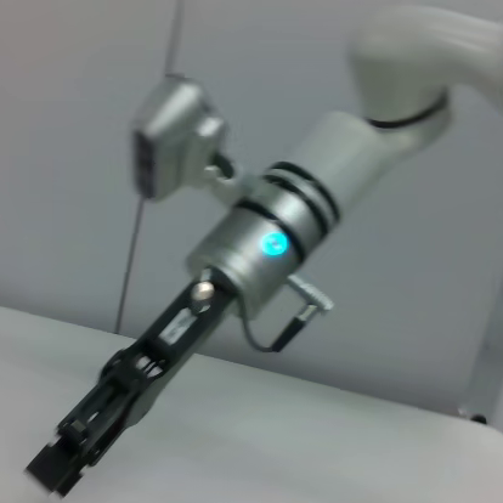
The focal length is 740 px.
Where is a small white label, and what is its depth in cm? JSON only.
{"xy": [182, 321], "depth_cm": 43.5}
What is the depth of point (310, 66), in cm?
76.0
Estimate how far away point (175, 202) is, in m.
0.814
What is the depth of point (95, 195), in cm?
82.7
